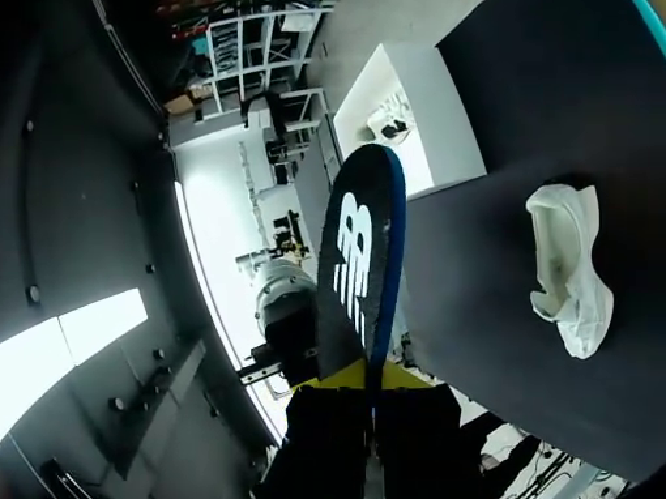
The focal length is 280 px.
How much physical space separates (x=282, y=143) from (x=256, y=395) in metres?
4.400

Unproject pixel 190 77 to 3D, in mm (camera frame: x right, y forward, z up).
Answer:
(-1941, 2690, 2189)

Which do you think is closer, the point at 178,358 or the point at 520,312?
the point at 520,312

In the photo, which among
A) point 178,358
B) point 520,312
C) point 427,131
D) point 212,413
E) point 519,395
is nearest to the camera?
point 427,131

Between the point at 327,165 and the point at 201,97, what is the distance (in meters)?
3.936

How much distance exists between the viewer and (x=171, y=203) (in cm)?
425.7

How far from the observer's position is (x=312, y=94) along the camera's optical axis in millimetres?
3556

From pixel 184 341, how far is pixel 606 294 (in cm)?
531.2

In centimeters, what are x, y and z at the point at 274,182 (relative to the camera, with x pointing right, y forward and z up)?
(-96.2, 431.9, 108.5)

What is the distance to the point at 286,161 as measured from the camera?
138.75 inches

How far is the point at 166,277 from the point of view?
4.268 m

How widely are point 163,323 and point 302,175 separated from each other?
3.622 metres

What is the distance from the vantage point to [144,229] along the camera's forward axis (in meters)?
4.050

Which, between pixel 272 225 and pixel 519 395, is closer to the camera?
pixel 519 395

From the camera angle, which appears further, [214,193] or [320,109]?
[214,193]

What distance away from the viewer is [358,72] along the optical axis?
7.486 feet

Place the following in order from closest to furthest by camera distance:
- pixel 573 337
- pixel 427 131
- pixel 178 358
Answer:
pixel 573 337, pixel 427 131, pixel 178 358

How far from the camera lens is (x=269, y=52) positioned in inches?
128.39

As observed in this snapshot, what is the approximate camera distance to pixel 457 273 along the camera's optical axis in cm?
64.8

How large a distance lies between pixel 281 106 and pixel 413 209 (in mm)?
3044

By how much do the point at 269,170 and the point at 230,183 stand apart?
0.736 meters

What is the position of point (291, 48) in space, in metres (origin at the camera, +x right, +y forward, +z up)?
(-0.757, 3.369, 3.053)

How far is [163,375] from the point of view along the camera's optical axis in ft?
9.442
